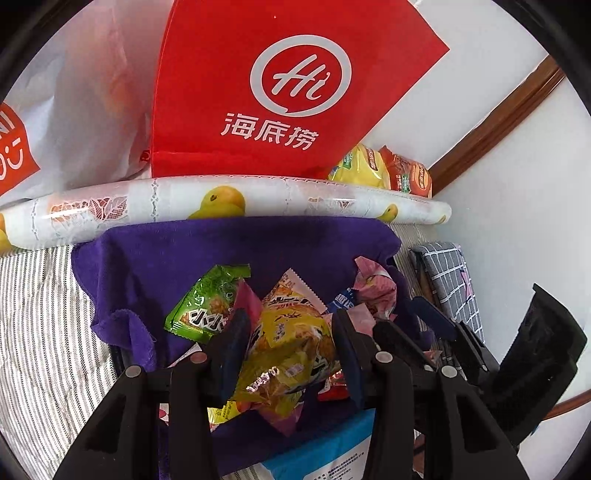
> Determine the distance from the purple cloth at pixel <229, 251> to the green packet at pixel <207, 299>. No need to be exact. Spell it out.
Six centimetres.
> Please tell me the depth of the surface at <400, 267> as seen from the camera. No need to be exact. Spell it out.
Thirty-six centimetres.
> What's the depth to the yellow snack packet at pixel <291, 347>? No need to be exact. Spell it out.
Nine centimetres.
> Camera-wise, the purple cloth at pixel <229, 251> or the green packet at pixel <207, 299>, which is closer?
The green packet.
